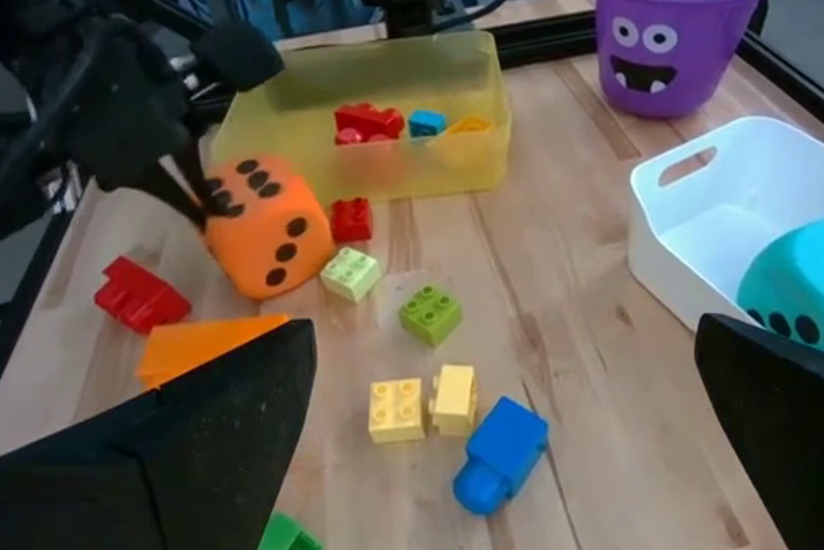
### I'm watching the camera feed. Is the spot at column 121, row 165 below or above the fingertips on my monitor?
above

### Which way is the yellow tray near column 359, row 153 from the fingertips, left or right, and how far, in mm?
left by 102mm

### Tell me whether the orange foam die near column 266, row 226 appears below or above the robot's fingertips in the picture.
above

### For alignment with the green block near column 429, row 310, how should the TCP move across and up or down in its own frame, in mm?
left by 40mm and down by 108mm

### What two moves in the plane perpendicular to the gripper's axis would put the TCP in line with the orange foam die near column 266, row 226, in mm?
left by 153mm and down by 55mm

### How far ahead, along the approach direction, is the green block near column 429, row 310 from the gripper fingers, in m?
0.233m

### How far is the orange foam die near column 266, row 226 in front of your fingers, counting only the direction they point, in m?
0.256m

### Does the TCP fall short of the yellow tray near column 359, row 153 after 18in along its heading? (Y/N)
N

